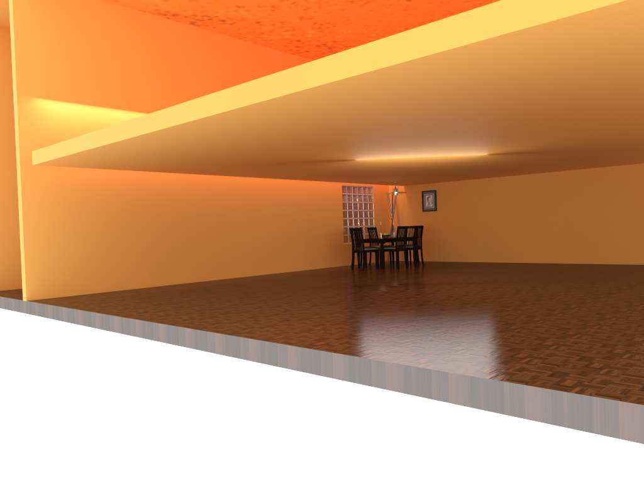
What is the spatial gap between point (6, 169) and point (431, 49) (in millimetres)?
8167

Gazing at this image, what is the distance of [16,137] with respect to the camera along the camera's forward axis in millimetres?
7236

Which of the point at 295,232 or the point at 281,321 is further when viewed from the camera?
the point at 295,232

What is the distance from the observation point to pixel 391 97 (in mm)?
3977

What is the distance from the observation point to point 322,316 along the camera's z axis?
5.08 metres

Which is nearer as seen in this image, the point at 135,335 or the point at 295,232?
the point at 135,335

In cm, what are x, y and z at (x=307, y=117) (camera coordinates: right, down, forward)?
(-12, -102, 459)

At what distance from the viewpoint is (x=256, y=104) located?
13.3ft

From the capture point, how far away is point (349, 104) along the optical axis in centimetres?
413

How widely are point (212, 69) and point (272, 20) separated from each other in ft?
4.27

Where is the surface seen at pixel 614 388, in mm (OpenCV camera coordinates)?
(1366, 689, 2607)

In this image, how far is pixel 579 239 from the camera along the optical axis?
10.2m

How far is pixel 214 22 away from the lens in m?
9.03

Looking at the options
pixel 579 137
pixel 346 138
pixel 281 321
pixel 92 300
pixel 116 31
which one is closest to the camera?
pixel 281 321

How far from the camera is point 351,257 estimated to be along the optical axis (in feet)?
39.4

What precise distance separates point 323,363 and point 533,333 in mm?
1536

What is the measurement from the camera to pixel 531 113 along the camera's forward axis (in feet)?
15.5

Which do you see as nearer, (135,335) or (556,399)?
(556,399)

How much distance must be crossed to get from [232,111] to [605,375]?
10.0 feet

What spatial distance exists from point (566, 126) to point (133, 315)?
4.65m

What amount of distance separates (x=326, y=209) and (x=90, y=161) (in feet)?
18.1

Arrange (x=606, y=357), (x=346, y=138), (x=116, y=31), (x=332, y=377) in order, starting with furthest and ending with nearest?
(x=116, y=31), (x=346, y=138), (x=332, y=377), (x=606, y=357)

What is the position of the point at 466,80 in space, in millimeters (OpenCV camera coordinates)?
(930, -1031, 3580)
